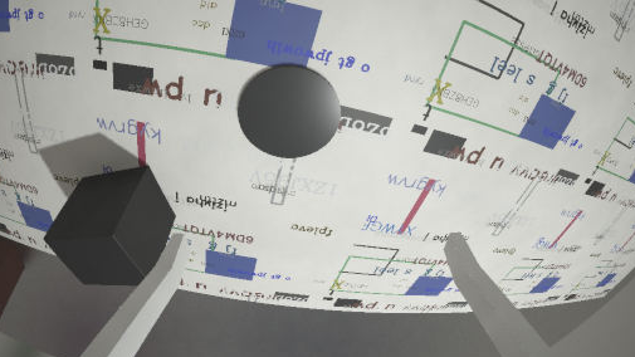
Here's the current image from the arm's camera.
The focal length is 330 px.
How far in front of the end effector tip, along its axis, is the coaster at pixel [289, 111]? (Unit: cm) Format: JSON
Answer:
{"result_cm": 17}
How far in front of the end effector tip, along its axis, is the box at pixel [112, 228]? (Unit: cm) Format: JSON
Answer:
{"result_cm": 8}
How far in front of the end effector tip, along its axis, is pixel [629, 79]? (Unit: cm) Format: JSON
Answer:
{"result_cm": 19}
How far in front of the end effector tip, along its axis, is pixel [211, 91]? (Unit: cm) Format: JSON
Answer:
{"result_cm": 17}
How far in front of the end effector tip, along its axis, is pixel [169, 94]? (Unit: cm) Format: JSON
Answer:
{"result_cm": 17}
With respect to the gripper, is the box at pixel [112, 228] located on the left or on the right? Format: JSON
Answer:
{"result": "left"}
